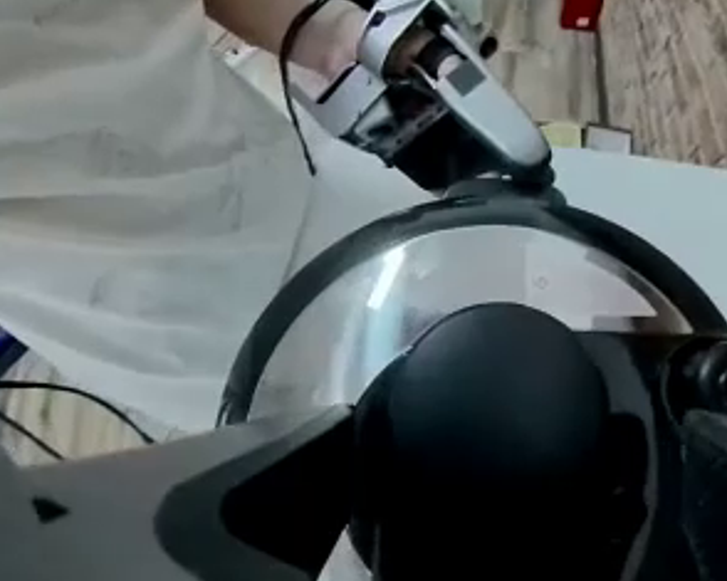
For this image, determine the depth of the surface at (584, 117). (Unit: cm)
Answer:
116.4
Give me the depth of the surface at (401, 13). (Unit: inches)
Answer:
7.4
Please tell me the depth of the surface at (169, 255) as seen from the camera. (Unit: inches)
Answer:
12.5
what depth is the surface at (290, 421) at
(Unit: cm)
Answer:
10.7
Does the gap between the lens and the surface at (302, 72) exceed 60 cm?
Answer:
Nope
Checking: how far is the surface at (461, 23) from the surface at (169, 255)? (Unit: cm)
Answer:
27.9
